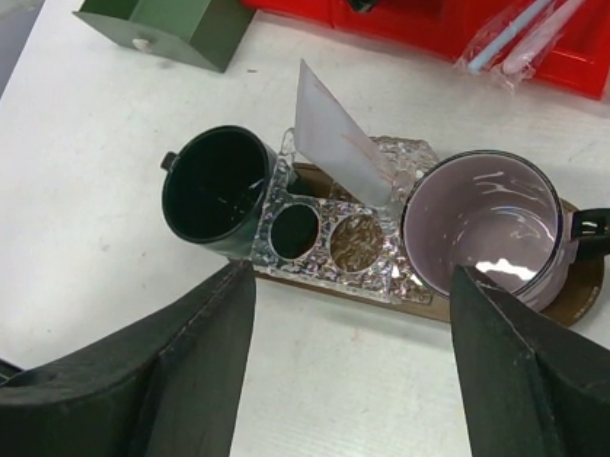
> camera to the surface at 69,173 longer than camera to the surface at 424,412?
Yep
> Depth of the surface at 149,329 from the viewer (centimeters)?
Around 9.9 centimeters
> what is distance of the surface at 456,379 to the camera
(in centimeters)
Around 39.8 centimeters
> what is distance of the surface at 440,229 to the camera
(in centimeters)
Around 35.4 centimeters
